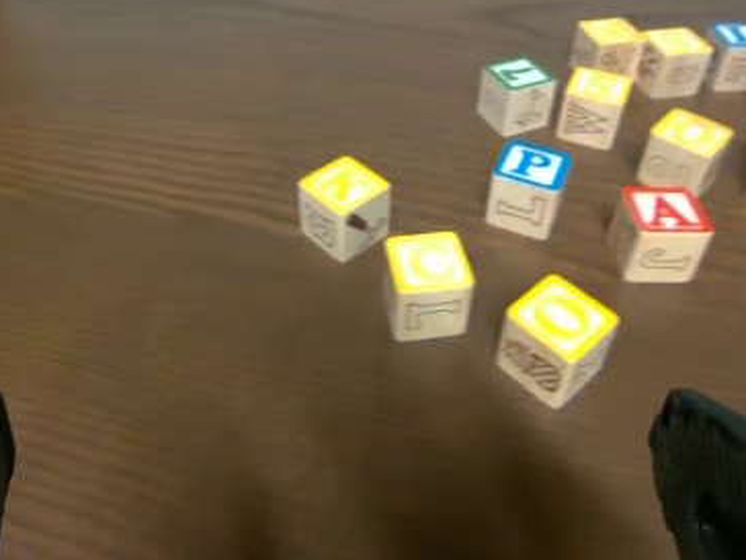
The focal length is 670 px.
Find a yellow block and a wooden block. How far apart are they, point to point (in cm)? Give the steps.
Yellow block: at (570, 323), depth ≈ 23.5 cm
Wooden block: at (429, 277), depth ≈ 25.3 cm
Gap in the image plane ≈ 4.9 cm
Depth gap = 25.3 − 23.5 = 1.8 cm
Straight-line distance = √(gap in the image plane² + depth gap²) = √(4.9² + 1.8²) = 5.2 cm
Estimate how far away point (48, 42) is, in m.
0.47
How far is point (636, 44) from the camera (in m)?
0.39
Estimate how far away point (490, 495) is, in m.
0.22
